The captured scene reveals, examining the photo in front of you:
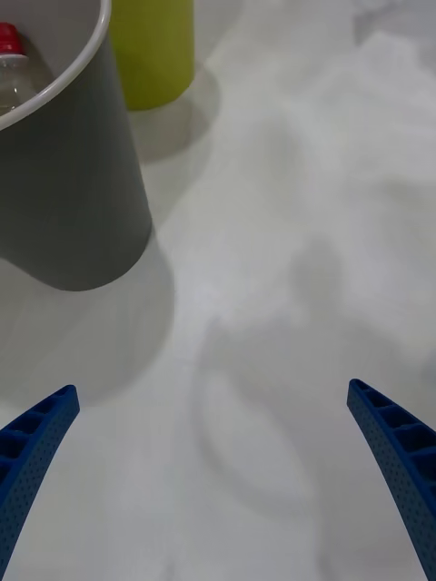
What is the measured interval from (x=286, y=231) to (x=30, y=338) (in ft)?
0.985

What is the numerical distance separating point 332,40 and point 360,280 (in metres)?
0.398

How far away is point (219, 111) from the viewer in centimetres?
48.6

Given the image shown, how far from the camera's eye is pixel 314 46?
0.528 metres

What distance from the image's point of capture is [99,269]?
35.7 cm

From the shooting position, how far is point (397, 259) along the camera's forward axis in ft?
1.256

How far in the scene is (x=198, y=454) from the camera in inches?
12.54

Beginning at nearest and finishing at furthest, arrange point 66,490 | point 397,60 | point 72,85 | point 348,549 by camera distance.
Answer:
1. point 72,85
2. point 348,549
3. point 66,490
4. point 397,60

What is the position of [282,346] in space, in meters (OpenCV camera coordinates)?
(0.065, 0.053, 0.353)

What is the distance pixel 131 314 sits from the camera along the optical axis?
1.232 ft

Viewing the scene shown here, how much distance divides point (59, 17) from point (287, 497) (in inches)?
16.89

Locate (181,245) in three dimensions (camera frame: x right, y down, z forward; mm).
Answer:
(-40, -53, 405)

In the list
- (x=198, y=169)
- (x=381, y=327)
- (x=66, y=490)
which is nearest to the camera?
(x=66, y=490)

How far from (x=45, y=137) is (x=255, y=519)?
32.1cm

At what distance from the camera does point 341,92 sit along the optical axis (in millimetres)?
488

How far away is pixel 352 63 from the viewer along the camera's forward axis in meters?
0.509

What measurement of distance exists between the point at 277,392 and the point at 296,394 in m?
0.018

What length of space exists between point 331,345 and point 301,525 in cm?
15.8

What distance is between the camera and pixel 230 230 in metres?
0.410

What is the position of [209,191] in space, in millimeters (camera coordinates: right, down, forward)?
(-9, -123, 434)

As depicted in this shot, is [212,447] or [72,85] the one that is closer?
[72,85]

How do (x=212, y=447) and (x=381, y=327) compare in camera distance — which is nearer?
(x=212, y=447)

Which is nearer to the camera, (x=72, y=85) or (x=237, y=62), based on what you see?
(x=72, y=85)
